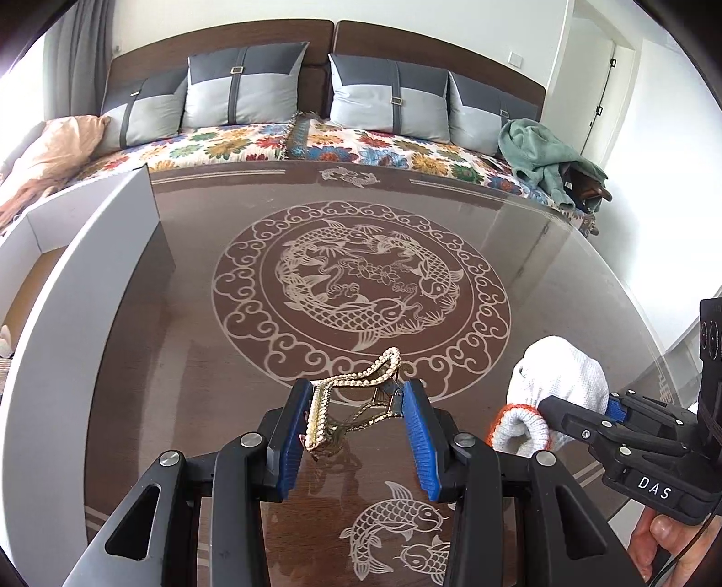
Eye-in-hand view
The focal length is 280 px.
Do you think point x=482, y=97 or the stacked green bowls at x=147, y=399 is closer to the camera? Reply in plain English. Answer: I can't find the stacked green bowls in this picture.
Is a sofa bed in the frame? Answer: Yep.
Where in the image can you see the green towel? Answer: x=545, y=148
